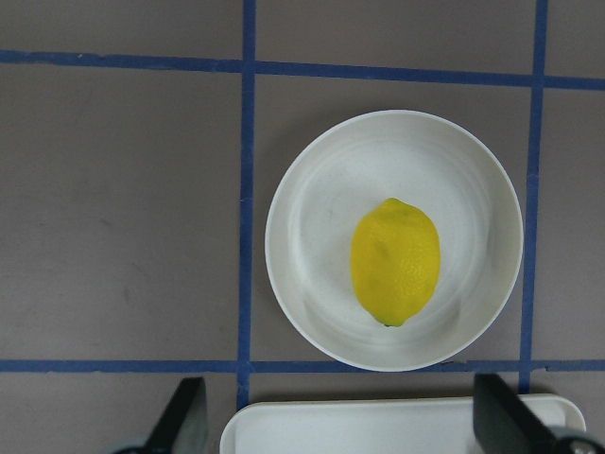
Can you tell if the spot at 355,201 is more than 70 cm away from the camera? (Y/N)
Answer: N
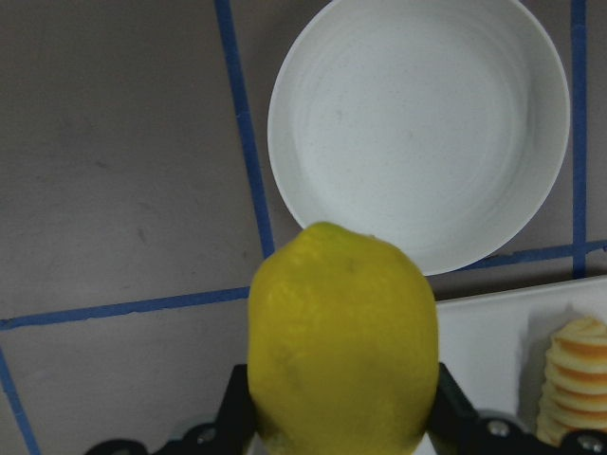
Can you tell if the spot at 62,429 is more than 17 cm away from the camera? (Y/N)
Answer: Y
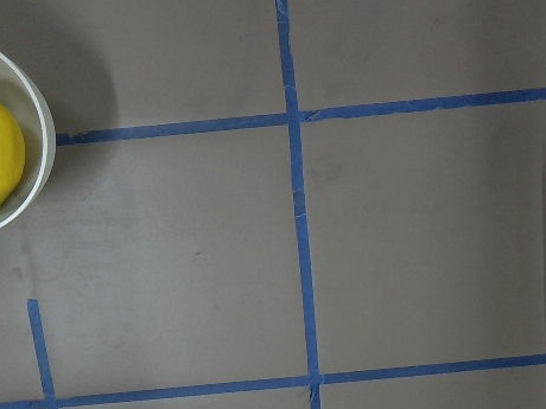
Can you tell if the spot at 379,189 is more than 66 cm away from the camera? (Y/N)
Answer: N
